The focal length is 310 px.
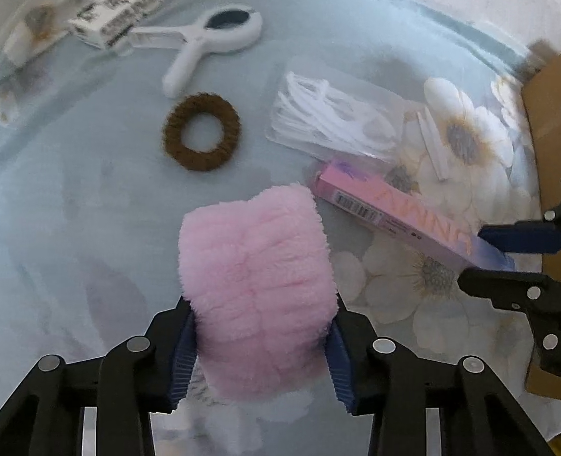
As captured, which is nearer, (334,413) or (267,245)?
(267,245)

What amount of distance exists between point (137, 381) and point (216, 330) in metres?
0.04

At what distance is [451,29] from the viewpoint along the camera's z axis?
27.4 centimetres

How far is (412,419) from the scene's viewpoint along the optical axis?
0.05m

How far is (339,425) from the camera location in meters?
0.18

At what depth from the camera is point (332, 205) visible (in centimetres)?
21.9

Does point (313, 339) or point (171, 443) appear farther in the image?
point (171, 443)

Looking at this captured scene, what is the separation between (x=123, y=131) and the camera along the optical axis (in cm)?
21.5

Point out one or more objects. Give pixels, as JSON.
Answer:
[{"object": "fluffy pink band", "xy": [256, 282]}]

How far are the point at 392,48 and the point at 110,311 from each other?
0.35 metres

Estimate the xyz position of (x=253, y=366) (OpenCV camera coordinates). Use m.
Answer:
(-0.009, 0.047, 0.098)

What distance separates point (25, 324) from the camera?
16.2 centimetres

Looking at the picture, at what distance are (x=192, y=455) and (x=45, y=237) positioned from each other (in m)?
0.19

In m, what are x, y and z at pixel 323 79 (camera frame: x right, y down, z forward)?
(0.040, -0.131, 0.252)

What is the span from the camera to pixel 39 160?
0.20m

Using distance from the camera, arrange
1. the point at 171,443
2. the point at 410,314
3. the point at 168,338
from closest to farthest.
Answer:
the point at 168,338 < the point at 171,443 < the point at 410,314

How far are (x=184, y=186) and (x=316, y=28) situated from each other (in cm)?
20.7

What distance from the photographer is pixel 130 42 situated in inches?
9.26
